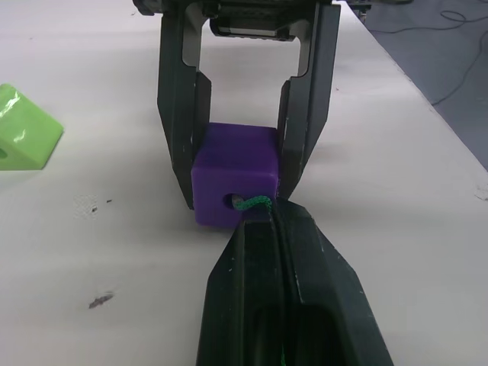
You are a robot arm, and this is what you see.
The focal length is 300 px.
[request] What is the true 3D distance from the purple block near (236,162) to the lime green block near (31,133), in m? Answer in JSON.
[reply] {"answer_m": 0.106}
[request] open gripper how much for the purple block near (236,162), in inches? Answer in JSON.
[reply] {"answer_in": 1.1}
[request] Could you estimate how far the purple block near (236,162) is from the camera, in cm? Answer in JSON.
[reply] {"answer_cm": 9.5}
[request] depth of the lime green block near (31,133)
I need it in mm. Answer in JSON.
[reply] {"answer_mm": 137}
